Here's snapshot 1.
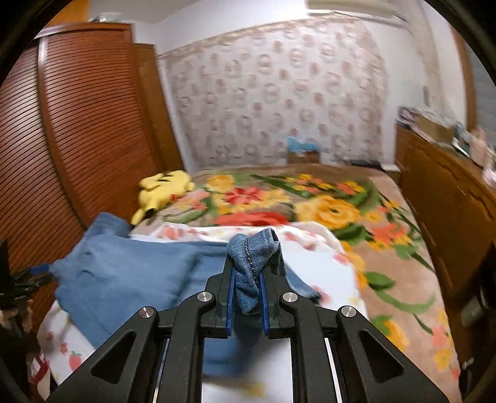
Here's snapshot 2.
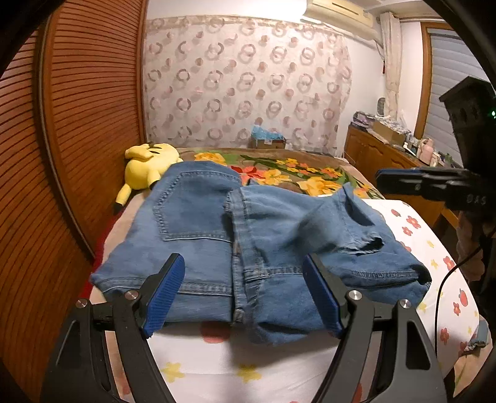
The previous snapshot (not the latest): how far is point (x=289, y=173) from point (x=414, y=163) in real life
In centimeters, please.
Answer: 102.2
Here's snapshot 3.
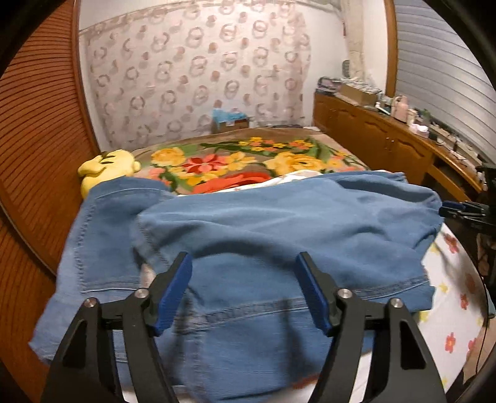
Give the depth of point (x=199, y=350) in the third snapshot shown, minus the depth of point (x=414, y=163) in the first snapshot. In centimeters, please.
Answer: -99.8
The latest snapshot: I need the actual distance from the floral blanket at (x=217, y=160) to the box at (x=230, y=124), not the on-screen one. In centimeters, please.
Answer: 83.4
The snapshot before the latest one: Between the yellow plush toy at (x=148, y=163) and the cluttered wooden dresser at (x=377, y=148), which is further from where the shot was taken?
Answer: cluttered wooden dresser
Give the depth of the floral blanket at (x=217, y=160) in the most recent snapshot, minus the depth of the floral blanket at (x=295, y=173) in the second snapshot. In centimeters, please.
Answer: -14.9
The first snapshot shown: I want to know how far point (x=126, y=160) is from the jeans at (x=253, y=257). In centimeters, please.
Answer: 127.2
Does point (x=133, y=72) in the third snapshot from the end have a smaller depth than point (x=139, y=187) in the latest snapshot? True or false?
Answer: false
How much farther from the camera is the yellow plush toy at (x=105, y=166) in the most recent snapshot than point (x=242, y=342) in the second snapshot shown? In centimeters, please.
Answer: 49.7
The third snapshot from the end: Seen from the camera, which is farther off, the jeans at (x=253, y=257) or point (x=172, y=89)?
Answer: point (x=172, y=89)
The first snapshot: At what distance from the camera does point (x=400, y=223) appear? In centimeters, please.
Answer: 70.1
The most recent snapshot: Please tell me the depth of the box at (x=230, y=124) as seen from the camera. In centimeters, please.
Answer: 161.2
